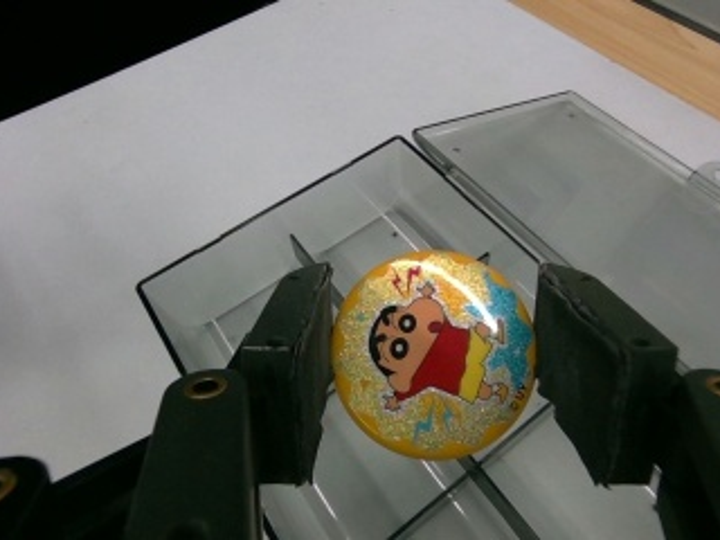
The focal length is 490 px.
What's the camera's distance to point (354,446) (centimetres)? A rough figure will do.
19
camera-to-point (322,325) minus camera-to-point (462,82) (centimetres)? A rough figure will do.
-21
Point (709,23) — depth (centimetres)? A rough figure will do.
113
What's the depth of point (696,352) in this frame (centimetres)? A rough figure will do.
19
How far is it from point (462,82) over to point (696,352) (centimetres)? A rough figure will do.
20
